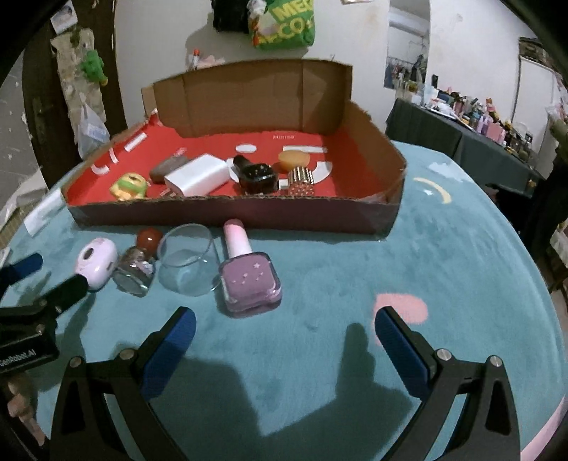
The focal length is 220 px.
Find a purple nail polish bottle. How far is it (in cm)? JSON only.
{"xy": [249, 279], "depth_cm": 12.6}
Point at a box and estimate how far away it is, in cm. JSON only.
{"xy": [275, 103], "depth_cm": 31.1}
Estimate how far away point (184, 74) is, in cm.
26.4
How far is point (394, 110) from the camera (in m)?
1.042
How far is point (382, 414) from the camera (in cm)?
8.3
